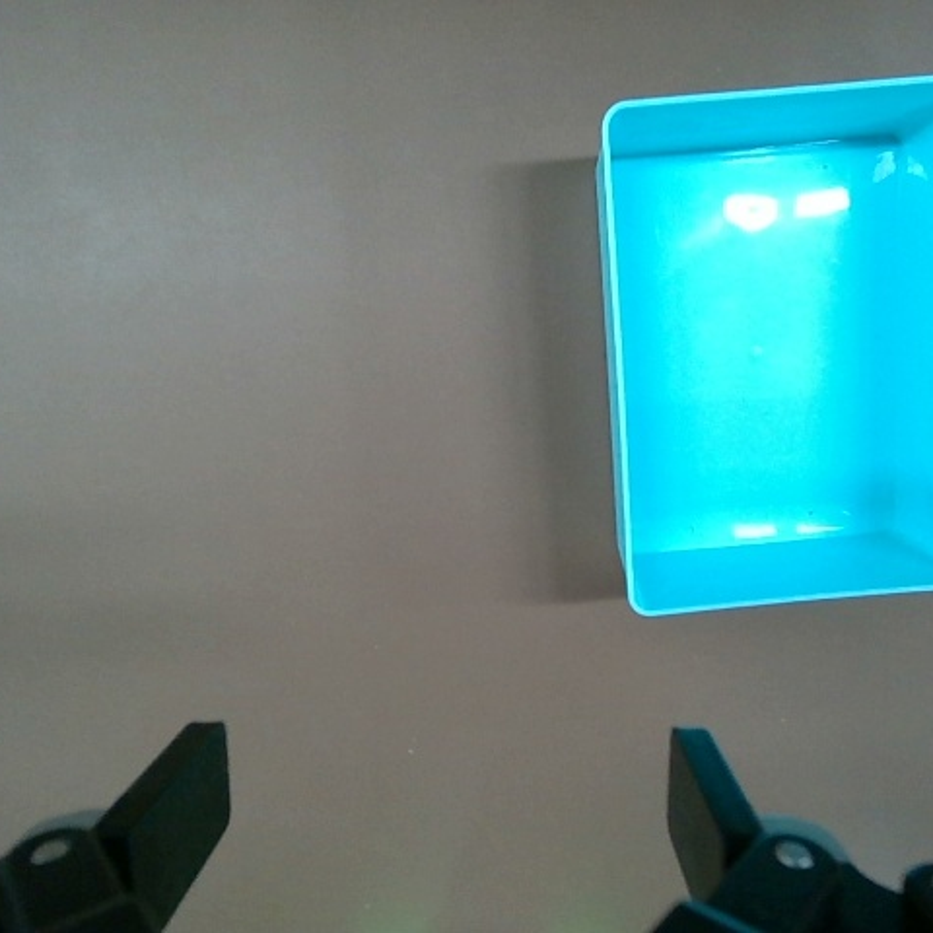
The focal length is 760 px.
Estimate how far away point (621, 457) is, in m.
0.510
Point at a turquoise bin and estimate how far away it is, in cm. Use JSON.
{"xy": [801, 238], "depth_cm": 55.0}
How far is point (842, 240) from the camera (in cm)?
55.1
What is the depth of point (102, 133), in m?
0.529
